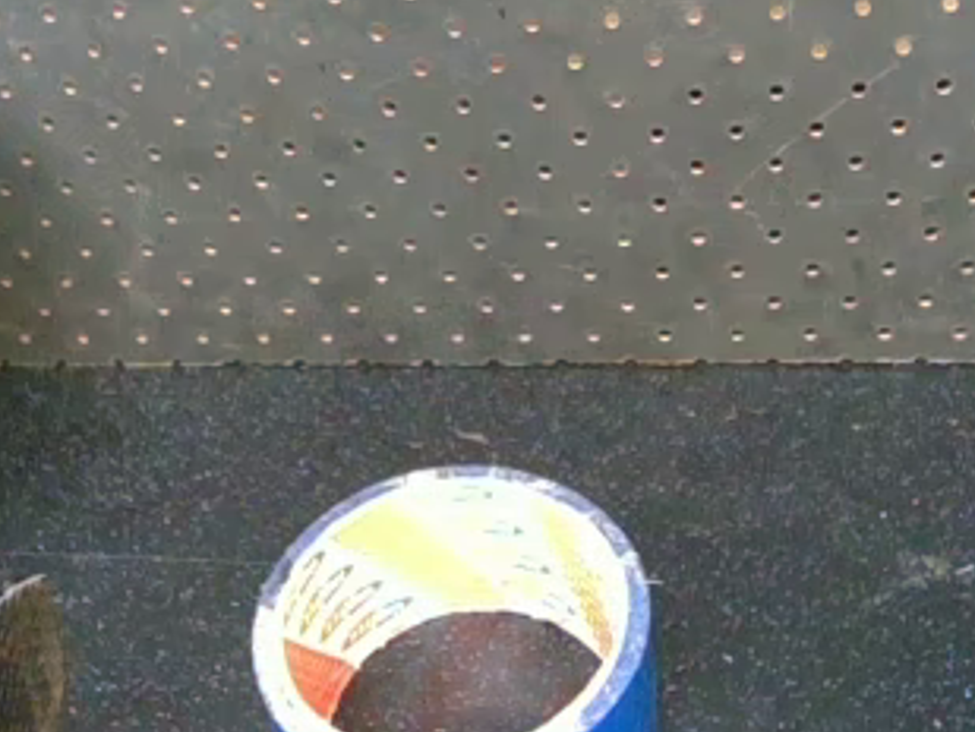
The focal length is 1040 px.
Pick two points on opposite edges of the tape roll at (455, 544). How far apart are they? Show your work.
Physical span ~ 8.6 cm
Opposite edges: (254, 646), (651, 646)
Apparent span = 651 - 254 = 397 px
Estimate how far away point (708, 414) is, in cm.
35.7
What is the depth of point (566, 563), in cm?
26.4
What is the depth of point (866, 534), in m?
0.30
